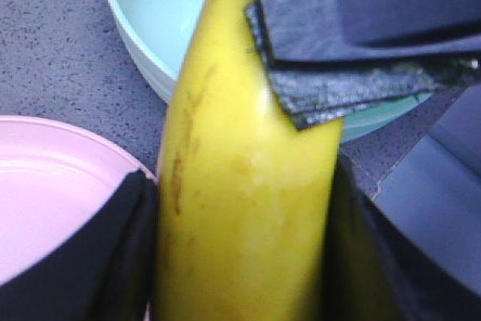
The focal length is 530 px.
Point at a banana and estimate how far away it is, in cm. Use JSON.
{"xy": [245, 179], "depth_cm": 10.4}
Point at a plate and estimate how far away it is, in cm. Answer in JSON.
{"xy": [0, 188], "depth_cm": 28.0}
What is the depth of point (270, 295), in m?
0.107
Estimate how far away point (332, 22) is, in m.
0.098
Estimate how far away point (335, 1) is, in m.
0.098
